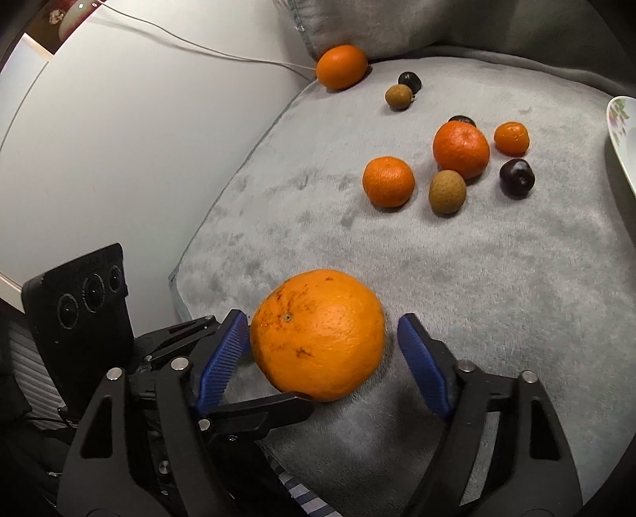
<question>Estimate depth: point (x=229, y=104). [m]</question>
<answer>0.298 metres</answer>
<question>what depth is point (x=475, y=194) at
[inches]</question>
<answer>5.2 inches</answer>
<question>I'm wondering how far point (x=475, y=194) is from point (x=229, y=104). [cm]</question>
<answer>33.9 centimetres</answer>
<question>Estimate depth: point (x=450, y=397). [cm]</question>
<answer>5.8 centimetres</answer>
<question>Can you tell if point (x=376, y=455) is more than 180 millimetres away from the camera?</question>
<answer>No</answer>
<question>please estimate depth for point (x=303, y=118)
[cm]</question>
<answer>30.5 centimetres</answer>
